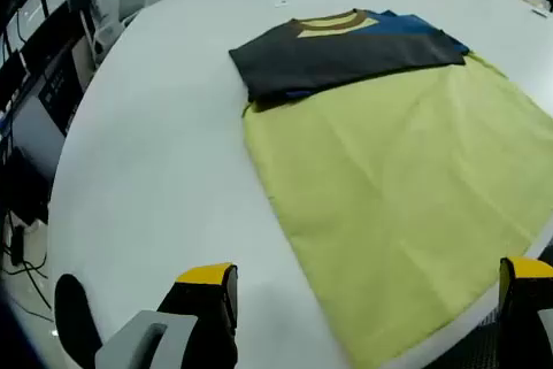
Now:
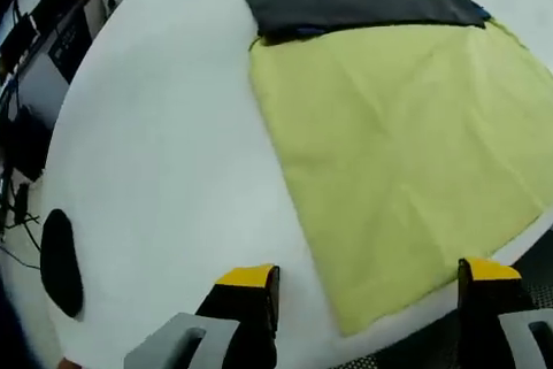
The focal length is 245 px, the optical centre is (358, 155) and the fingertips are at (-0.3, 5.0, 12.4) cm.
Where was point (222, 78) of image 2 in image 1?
[219, 146]
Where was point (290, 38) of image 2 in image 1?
[280, 102]
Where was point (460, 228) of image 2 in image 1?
[454, 272]
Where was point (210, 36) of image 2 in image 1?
[203, 99]
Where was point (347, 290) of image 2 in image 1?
[359, 338]
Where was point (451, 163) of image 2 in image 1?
[439, 211]
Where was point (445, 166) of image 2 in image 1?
[434, 215]
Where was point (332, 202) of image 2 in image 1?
[336, 264]
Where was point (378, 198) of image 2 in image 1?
[377, 255]
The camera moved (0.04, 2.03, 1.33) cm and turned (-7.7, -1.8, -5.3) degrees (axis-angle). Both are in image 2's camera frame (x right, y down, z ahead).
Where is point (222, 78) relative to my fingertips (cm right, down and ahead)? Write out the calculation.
Same point in image 1: (219, 146)
Lens distortion: too large to triangulate
Depth by eye ~ 17.6 cm
Right of the camera ~ -11.5 cm
Down from the camera ~ -6.5 cm
Offset = (right, down, depth) - fingertips = (-11.5, -6.5, 17.6) - (-0.3, 5.0, 12.4) = (-11.2, -11.5, 5.2) cm
Between the fingers? no
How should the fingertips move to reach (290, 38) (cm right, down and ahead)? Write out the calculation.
Same point in image 1: (280, 102)
Lens distortion: too large to triangulate
Depth by eye ~ 20.4 cm
Right of the camera ~ -6.4 cm
Down from the camera ~ -10.9 cm
Offset = (right, down, depth) - fingertips = (-6.4, -10.9, 20.4) - (-0.3, 5.0, 12.4) = (-6.1, -15.9, 8.0) cm
Between the fingers? no
